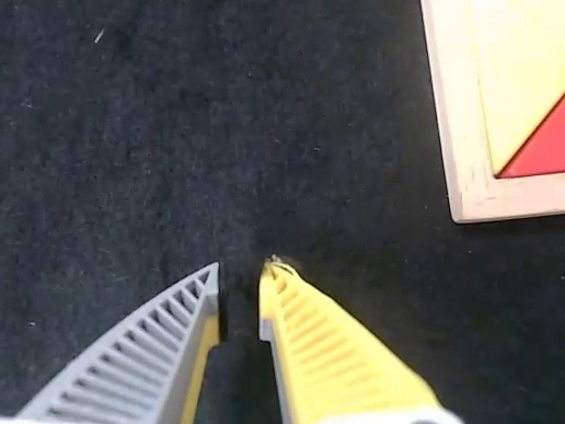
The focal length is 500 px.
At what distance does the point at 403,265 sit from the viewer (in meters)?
0.14

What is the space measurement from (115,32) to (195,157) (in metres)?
0.05

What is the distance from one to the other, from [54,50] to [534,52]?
0.459 ft

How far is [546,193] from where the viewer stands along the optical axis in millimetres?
137

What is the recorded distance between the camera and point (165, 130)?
146mm

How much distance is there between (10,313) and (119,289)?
0.03 meters

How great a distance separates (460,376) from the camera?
0.14 metres

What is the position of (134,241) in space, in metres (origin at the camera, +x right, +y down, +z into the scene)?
(-0.043, 0.009, 0.143)

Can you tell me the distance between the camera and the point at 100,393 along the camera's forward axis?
0.268ft

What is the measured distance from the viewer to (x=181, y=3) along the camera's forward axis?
0.15 metres

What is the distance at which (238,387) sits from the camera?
0.455ft

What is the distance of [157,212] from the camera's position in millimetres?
144

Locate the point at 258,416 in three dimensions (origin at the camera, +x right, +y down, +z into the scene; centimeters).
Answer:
(-0.7, 5.6, 13.8)

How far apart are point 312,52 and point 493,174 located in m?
0.06

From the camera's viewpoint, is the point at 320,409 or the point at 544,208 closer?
the point at 320,409

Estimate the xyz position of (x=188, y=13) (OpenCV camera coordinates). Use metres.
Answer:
(-0.028, -0.060, 0.149)

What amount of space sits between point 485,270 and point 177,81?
0.335 feet

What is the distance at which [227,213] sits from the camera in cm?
14.3

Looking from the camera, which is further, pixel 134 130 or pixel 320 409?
pixel 134 130

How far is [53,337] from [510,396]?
0.13 metres

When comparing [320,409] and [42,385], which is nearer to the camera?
[320,409]
